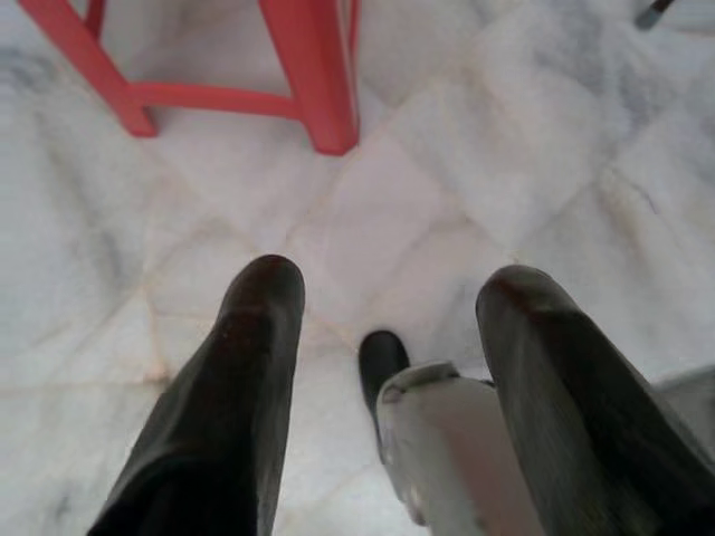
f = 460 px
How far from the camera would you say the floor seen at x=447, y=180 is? 66.2 cm
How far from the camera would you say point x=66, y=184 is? 64.9 cm
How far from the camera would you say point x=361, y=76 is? 66.5 cm
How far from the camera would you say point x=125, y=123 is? 60.8 cm
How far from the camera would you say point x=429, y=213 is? 65.8 cm
